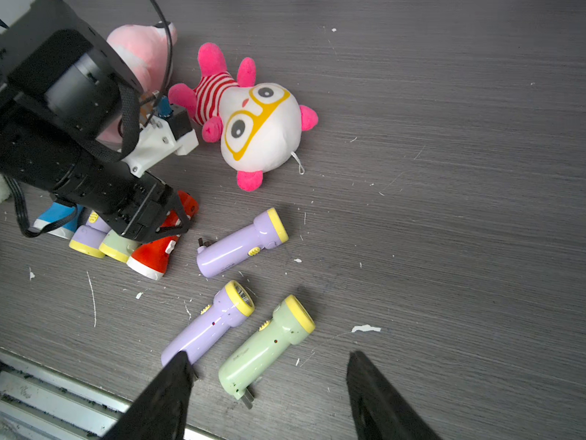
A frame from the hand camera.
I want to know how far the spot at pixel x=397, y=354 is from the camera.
About 28.9 cm.
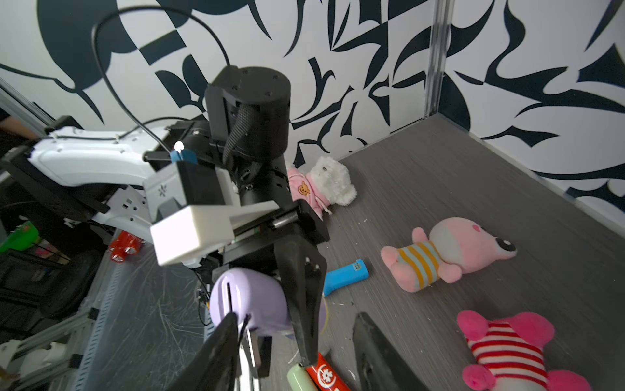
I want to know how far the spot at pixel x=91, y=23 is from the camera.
About 43.7 cm.
